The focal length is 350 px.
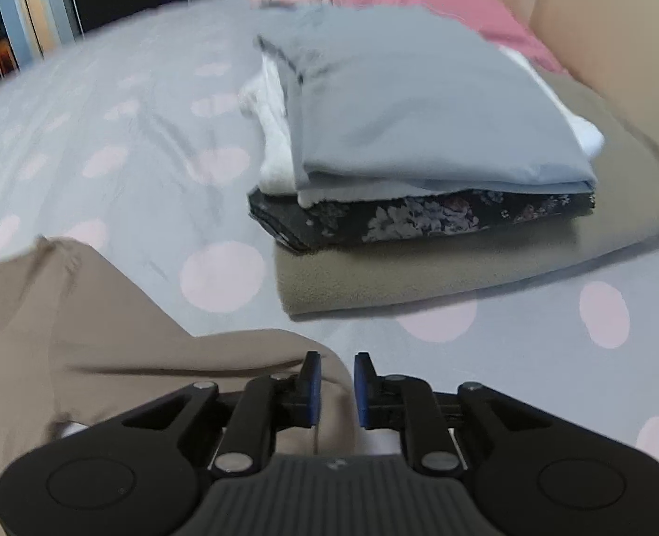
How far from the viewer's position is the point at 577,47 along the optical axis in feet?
1.730

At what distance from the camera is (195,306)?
269 millimetres

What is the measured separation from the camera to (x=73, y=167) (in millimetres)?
388

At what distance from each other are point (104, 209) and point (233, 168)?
0.516 feet

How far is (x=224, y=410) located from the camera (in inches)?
3.28

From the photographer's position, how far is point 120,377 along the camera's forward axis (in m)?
0.226

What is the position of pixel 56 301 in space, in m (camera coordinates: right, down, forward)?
(-0.262, 0.031, 0.262)

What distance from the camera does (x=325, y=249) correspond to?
0.805 feet

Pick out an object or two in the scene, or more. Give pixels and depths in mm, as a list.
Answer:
- taupe fabric (110,337): 246 mm

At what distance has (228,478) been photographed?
0.173ft

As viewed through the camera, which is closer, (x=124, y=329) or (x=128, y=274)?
(x=124, y=329)

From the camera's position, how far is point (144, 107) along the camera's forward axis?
0.472 metres

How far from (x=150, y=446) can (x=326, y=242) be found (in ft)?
0.638

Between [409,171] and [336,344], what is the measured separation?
0.433ft

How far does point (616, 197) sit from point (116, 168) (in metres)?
0.583

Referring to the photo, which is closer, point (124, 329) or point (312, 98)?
point (312, 98)

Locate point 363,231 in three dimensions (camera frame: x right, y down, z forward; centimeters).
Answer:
(2.3, -2.5, 24.1)

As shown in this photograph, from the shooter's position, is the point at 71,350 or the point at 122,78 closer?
the point at 71,350
